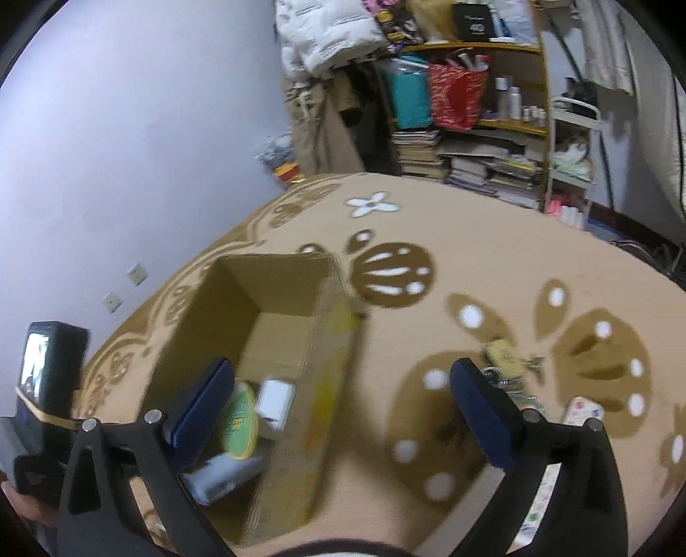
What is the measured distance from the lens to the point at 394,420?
22.1cm

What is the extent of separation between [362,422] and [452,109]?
3.194 ft

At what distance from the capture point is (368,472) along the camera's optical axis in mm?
194

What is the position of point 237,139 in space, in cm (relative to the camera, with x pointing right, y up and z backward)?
(-52.1, 73.1, -111.1)

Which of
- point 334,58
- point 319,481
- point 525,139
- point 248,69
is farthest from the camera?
point 248,69

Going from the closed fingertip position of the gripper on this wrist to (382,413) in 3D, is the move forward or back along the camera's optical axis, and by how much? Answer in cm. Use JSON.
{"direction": "forward", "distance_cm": 10.0}

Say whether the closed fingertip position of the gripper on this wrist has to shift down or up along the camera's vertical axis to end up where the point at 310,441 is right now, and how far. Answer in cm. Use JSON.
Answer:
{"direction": "down", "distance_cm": 8.6}

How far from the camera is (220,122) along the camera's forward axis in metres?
1.017

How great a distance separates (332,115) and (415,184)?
2.563 feet

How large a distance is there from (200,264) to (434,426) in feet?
1.748

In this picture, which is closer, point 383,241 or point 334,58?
point 383,241

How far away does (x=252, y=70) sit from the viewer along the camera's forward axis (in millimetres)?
980

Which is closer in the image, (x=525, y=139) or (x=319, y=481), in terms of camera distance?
(x=319, y=481)

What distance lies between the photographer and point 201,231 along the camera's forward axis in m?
1.182

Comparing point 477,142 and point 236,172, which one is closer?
point 477,142

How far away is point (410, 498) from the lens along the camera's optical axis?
0.547 ft

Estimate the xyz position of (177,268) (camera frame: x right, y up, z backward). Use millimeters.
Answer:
(-828, 82, -1157)

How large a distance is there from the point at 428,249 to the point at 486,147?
85.9cm

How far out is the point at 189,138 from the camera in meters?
0.956

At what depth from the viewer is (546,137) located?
2.011 feet

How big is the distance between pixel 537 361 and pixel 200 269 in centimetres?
59.0

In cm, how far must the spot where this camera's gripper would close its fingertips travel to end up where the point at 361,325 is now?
17.4

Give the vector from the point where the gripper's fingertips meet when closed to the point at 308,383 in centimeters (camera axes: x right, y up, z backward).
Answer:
(-2.4, -3.3, -4.6)

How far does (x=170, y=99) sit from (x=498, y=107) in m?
1.410

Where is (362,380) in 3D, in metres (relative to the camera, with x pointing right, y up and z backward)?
(0.022, -0.098, -0.257)

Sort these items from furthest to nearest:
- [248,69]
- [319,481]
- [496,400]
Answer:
[248,69]
[319,481]
[496,400]

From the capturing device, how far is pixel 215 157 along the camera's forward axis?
108.1 centimetres
